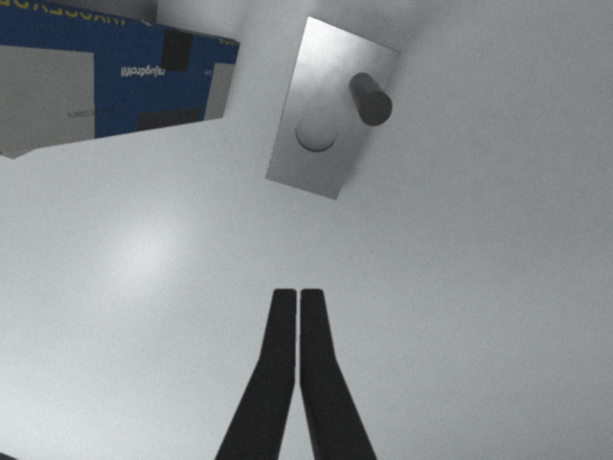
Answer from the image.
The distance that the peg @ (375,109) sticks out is 6.5 cm.
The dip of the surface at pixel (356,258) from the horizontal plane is 0 degrees.
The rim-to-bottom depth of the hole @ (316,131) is 0.5 cm.
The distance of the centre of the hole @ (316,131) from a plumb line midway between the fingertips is 1.2 cm.
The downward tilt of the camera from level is 55 degrees.
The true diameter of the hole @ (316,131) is 3.2 cm.
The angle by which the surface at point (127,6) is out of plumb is 0 degrees.
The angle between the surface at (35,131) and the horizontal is 68 degrees.
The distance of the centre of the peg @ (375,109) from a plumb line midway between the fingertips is 5.5 cm.
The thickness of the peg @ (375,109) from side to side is 1.7 cm.
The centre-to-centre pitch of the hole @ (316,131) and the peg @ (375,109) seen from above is 4.4 cm.
